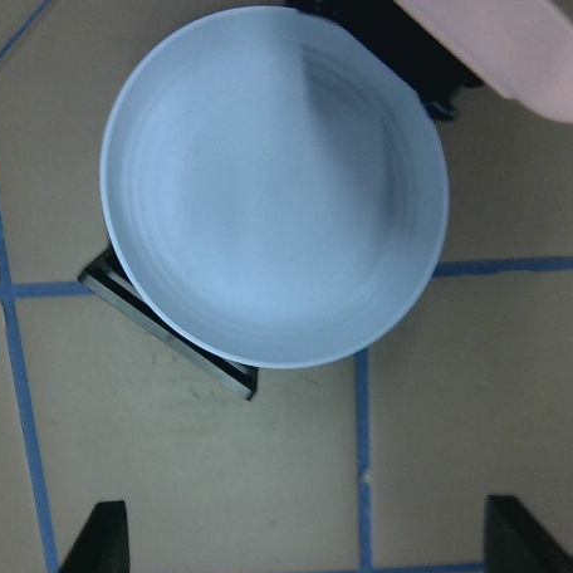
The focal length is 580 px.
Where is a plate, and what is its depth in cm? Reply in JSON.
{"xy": [273, 166], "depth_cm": 36.7}
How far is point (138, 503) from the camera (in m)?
0.439
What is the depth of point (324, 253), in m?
0.371
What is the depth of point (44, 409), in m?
0.418
